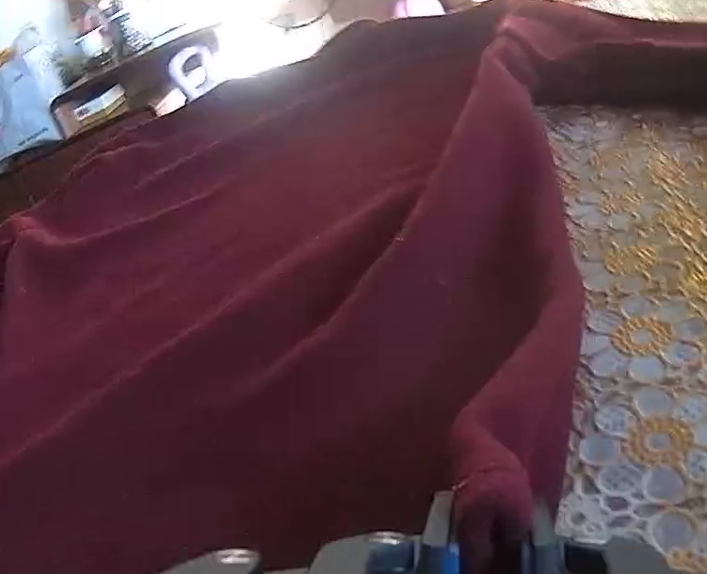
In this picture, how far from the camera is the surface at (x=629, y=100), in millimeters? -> 374mm
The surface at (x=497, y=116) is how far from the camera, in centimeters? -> 32.0cm
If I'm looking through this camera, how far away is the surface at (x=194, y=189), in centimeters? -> 47.0cm
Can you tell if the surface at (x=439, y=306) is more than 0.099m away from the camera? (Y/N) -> Y
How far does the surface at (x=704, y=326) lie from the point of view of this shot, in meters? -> 0.215m
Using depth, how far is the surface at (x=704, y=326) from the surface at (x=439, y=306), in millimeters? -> 92mm
